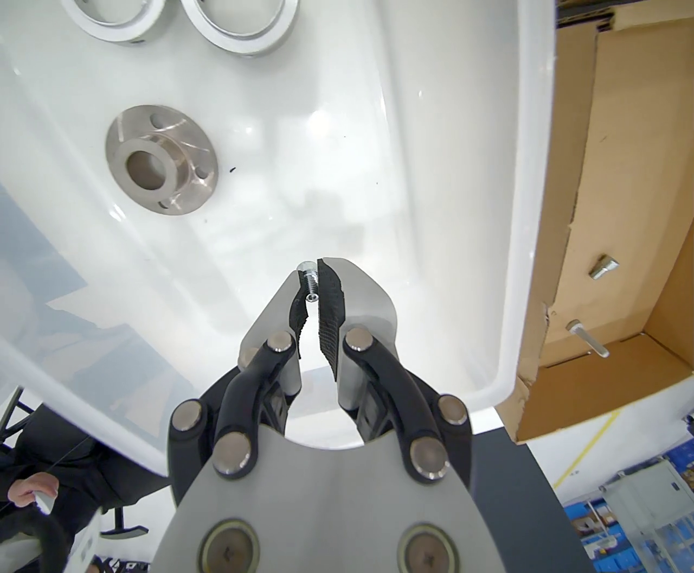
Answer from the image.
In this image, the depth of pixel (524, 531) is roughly 60.3 centimeters.
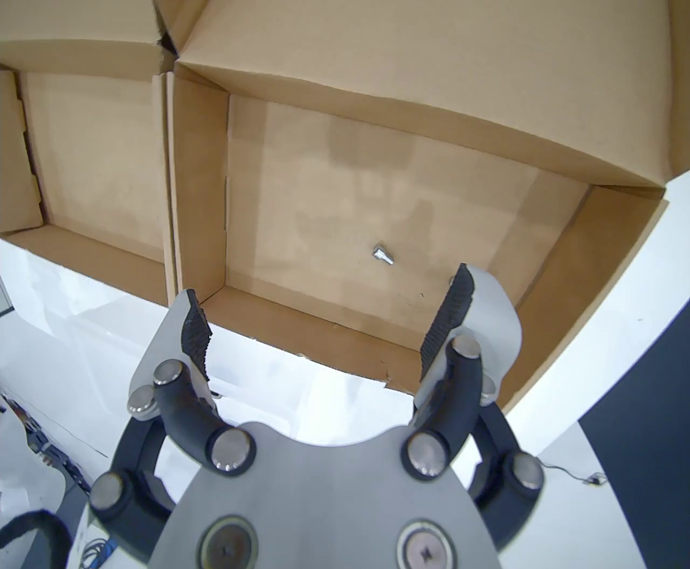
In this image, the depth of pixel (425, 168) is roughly 20.5 centimeters.
